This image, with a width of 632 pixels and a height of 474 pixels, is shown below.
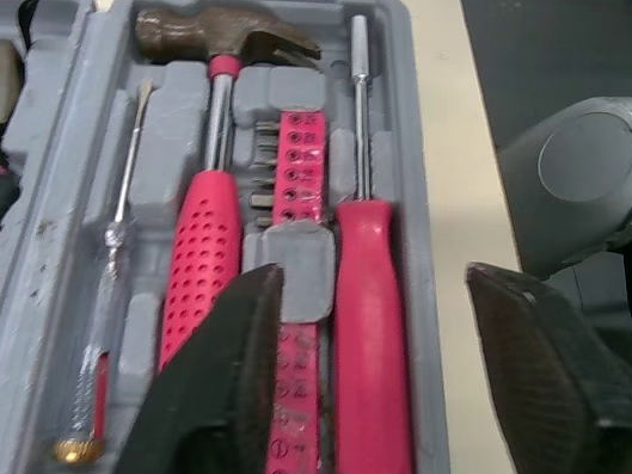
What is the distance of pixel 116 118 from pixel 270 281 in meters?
0.11

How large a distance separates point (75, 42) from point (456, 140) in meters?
0.15

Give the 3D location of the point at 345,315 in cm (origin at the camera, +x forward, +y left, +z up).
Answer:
(14.0, -0.9, -2.3)

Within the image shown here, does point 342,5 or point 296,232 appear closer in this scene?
point 296,232

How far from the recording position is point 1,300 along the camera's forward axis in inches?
5.40

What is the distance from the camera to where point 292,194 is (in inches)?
6.23

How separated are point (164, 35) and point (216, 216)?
8.5cm

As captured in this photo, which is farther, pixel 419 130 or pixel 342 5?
pixel 342 5

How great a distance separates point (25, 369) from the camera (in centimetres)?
12.8

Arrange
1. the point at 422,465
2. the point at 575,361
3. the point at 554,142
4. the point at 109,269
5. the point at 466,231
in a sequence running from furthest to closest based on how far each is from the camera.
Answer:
the point at 554,142 > the point at 466,231 > the point at 109,269 > the point at 422,465 > the point at 575,361

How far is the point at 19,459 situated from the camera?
0.12m

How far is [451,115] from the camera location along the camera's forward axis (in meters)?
0.20

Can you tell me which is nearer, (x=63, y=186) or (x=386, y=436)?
(x=386, y=436)

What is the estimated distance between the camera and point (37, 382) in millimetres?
128

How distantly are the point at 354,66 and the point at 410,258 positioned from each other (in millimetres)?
85

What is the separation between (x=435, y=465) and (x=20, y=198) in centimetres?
14.8

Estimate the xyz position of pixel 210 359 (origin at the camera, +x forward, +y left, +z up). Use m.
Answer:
(0.066, 0.015, -0.017)

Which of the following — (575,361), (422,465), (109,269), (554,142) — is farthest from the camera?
(554,142)

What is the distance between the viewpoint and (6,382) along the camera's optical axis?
0.13 m

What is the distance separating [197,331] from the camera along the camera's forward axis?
0.07 metres

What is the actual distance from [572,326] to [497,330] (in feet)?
0.05

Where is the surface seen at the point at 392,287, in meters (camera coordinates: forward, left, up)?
(0.142, -0.023, -0.015)

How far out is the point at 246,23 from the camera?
7.26 inches
